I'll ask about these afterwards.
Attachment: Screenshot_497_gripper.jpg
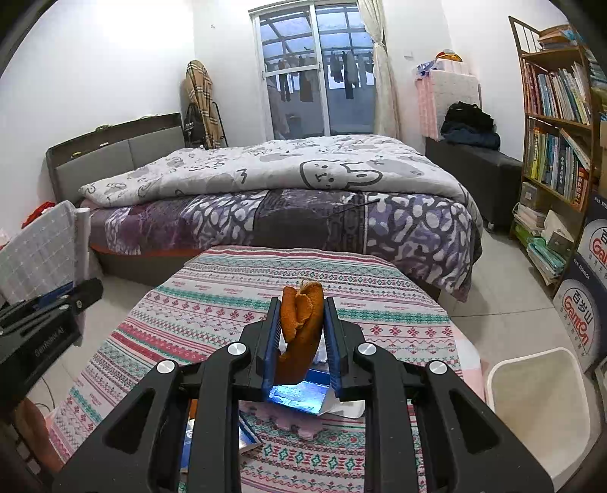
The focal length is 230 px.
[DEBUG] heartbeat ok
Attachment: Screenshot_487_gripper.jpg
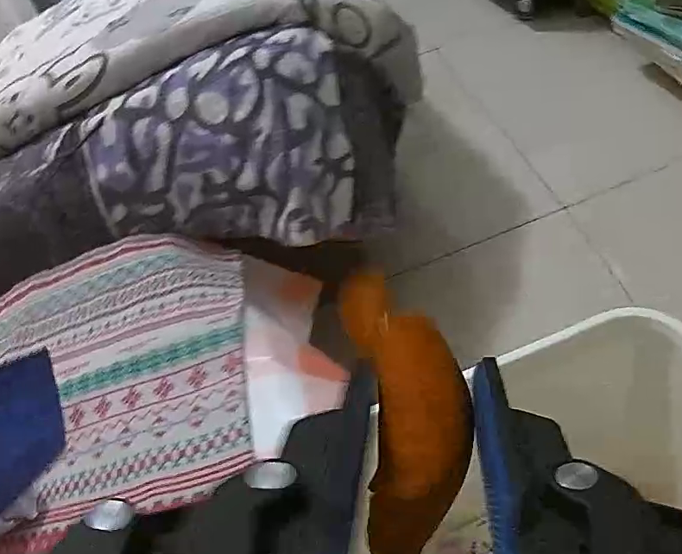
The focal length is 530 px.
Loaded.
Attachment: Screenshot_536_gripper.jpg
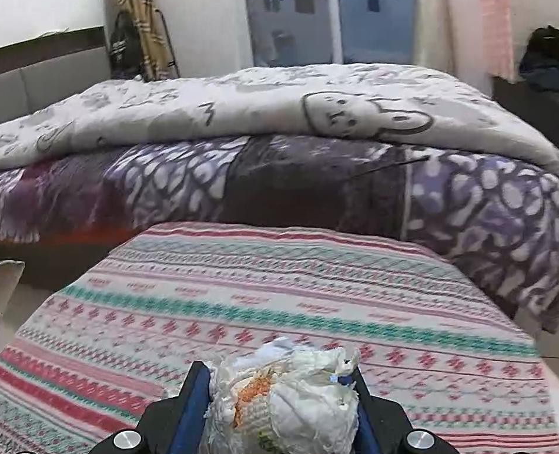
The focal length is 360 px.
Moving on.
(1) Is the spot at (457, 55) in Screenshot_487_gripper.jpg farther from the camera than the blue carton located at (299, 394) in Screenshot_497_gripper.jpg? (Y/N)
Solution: Y
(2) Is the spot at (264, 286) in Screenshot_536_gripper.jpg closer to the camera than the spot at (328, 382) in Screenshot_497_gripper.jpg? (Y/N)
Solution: N
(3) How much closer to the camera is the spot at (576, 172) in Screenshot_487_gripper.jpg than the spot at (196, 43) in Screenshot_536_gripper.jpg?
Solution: 1.771 m
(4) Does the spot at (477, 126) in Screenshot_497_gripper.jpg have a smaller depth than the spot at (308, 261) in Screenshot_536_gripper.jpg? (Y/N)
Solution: N
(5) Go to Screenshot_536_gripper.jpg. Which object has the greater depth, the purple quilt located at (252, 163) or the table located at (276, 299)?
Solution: The purple quilt
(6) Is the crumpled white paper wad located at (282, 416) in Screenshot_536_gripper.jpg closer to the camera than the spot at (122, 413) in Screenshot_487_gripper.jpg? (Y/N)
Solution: Y
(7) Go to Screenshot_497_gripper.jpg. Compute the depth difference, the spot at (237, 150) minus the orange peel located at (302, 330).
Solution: 1.562 m
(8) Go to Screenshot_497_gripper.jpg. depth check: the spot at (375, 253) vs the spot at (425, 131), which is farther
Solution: The spot at (425, 131)
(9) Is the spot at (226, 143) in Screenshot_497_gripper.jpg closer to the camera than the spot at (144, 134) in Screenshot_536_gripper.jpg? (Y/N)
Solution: N
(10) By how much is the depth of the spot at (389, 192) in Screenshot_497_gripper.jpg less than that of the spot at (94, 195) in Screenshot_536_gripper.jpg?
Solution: 0.090 m
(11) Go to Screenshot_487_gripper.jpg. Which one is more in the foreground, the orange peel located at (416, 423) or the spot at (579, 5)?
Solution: The orange peel located at (416, 423)
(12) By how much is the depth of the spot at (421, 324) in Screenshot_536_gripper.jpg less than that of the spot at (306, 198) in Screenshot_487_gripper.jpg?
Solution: 0.157 m
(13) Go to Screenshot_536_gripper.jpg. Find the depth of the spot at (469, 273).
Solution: 0.462 m
